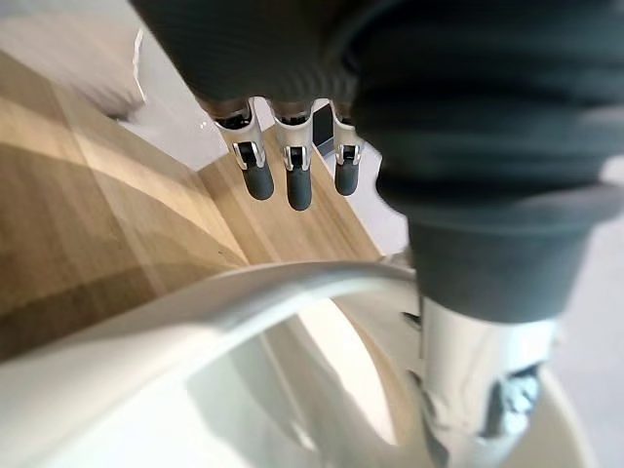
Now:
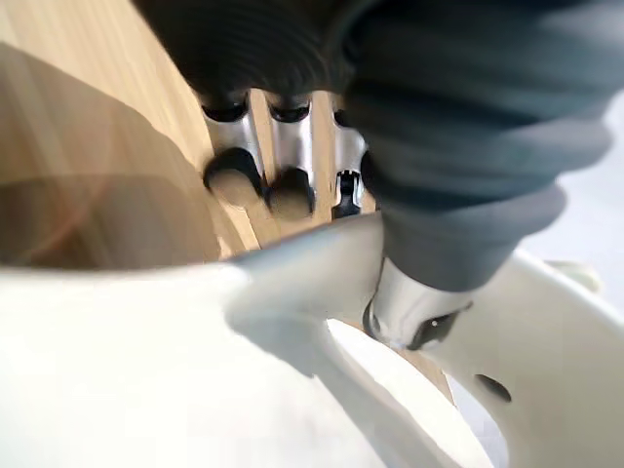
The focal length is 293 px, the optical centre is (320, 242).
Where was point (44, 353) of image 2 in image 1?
out of view
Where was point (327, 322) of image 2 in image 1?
out of view
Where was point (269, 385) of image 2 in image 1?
out of view
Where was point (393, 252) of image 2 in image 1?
on the gripper
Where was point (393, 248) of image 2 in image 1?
on the gripper
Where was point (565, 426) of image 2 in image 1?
out of view
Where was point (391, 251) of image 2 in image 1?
on the gripper
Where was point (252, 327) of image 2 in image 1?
out of view
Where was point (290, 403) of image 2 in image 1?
out of view
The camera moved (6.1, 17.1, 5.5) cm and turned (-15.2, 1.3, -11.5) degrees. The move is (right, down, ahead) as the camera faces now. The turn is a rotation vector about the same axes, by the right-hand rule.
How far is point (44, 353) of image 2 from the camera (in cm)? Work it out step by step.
Same point in image 1: out of view, so can't triangulate
Depth by eye ≈ 3.8 cm
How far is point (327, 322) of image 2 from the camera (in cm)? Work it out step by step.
Same point in image 1: out of view, so can't triangulate
Depth by eye ≈ 9.5 cm
